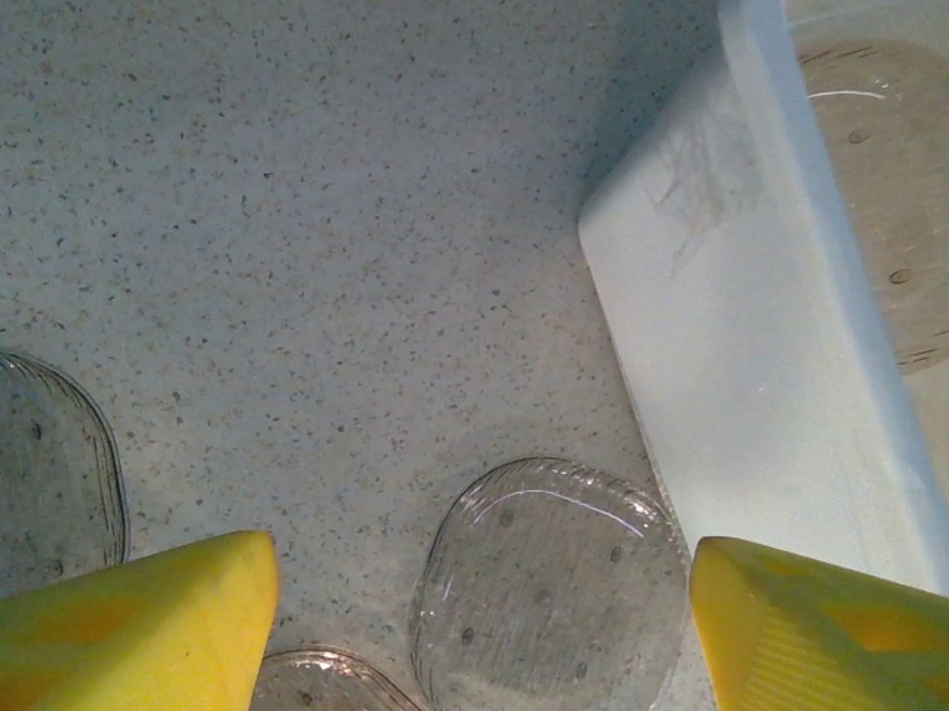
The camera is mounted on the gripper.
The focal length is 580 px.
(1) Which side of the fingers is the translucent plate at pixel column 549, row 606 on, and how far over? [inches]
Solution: 1.4 inches right
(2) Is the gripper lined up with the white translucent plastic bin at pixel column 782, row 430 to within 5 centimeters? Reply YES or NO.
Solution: NO
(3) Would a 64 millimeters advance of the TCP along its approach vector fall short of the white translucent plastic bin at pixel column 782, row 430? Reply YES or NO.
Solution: YES
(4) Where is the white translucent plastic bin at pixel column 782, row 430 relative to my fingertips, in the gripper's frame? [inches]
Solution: 4.3 inches right / 1.8 inches down / 4.2 inches forward
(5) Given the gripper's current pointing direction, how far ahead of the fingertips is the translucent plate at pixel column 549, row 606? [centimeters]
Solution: 14.5 centimeters
